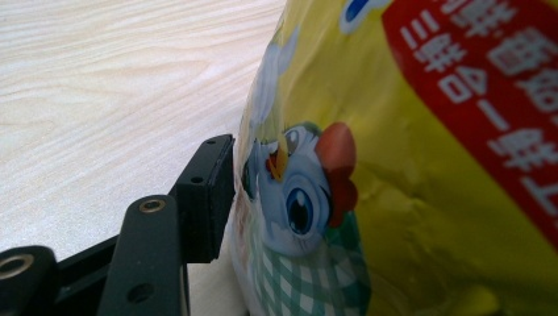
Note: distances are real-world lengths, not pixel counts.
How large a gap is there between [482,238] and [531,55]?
0.086 feet

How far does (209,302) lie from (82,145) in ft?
0.31

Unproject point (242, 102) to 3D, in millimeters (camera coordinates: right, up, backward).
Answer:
(-22, 35, -181)

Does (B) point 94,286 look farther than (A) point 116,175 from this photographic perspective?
No

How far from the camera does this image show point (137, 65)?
0.17 m

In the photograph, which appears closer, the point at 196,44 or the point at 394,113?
the point at 394,113

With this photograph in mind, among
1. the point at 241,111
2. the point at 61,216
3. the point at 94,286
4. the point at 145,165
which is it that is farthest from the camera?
the point at 241,111

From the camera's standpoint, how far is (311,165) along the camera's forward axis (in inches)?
2.54

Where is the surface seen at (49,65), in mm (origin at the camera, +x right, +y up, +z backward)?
(-126, 51, -156)

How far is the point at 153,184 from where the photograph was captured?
136 mm

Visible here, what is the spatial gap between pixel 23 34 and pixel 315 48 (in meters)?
0.19

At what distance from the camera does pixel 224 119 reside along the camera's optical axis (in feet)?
0.56

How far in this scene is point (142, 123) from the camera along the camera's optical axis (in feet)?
0.50

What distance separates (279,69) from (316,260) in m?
0.05

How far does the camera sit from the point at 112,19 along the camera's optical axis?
0.618 feet

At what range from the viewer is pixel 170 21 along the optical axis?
0.666 feet

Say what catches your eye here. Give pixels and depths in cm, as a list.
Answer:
- cartoon chicken (300, 196): 6.7 cm

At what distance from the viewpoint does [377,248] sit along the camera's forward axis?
53 mm
